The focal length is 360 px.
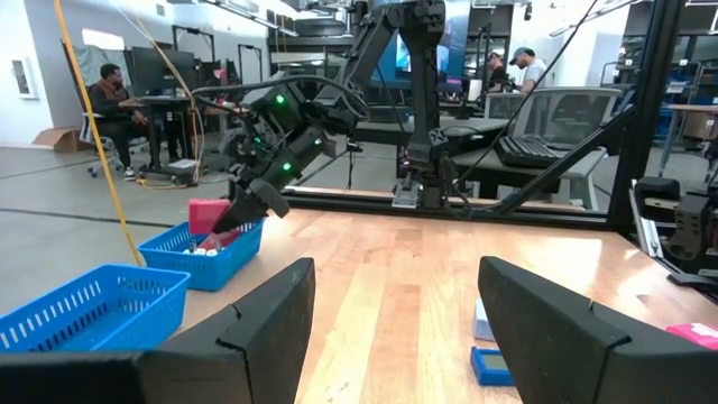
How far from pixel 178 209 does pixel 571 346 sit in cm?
342.1

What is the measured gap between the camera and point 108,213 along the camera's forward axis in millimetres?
2994

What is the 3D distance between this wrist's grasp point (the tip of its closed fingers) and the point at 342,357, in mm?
283

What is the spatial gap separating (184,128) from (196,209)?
3.602 m

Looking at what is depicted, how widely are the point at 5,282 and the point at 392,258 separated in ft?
8.134

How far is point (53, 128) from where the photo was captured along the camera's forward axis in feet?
15.426

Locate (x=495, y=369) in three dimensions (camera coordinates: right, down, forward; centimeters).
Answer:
(12.2, 14.9, 33.0)

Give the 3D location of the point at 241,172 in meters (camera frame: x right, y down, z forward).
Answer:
(-0.168, -0.048, 0.506)

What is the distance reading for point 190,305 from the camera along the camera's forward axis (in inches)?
17.06

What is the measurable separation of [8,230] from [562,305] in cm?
371.8

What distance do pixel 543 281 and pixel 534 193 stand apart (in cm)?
70.2

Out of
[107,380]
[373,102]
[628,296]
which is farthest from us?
[373,102]

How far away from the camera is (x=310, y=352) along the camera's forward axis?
0.365 m

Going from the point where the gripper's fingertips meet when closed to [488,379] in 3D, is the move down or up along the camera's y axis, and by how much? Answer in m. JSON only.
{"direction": "down", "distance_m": 0.138}

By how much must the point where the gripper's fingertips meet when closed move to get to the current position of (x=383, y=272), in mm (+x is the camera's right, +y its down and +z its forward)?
(20, 77, 420)

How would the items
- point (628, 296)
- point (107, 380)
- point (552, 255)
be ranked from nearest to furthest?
point (107, 380)
point (628, 296)
point (552, 255)

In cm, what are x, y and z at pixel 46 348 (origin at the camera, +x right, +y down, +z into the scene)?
(-30.3, 13.6, 34.5)

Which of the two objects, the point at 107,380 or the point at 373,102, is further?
the point at 373,102

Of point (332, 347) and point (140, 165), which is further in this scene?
point (140, 165)

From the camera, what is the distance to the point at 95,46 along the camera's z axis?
3976 millimetres

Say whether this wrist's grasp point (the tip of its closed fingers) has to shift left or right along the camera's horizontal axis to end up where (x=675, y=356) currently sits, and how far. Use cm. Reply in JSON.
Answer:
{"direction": "right", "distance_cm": 3.1}

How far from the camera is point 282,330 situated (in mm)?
75

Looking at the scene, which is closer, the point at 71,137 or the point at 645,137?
the point at 645,137

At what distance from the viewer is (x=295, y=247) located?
23.86 inches

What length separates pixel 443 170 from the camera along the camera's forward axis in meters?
0.736

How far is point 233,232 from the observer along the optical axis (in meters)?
0.535

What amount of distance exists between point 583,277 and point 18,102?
6357 millimetres
